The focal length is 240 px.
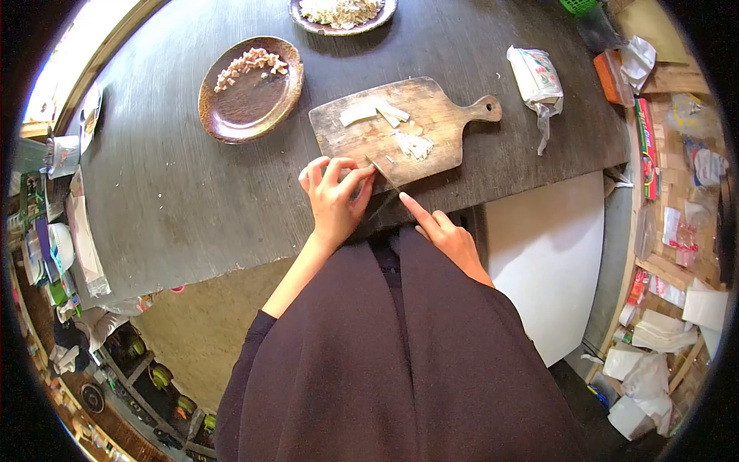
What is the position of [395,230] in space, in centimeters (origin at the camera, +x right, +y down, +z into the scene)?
(3.4, 0.4, 37.6)

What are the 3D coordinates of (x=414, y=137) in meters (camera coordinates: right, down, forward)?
(0.063, -0.140, 0.346)

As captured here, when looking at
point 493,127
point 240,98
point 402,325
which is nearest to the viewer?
point 402,325

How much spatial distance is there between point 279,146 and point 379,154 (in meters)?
0.162

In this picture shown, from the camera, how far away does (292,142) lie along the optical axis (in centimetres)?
34.7

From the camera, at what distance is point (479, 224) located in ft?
1.776

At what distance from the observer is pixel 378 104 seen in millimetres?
327

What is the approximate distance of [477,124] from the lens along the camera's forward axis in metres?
0.358

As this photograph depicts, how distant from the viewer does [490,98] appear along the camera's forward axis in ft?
1.102

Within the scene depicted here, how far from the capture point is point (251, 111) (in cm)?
32.0

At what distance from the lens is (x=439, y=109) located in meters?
0.336

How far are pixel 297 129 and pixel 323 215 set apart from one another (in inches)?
5.95

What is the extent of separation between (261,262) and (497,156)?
46.9 centimetres

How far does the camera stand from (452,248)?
1.014 feet

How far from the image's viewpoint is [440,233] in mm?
317

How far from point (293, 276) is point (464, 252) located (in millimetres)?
258

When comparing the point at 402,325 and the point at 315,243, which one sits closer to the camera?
the point at 402,325

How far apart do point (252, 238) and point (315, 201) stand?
152 millimetres

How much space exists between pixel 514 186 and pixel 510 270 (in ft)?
0.801

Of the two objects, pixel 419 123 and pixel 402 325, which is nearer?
pixel 402 325

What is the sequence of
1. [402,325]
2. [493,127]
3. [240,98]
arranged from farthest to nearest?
[493,127] > [240,98] > [402,325]

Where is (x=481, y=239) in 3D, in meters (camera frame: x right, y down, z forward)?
(0.268, 0.028, 0.549)
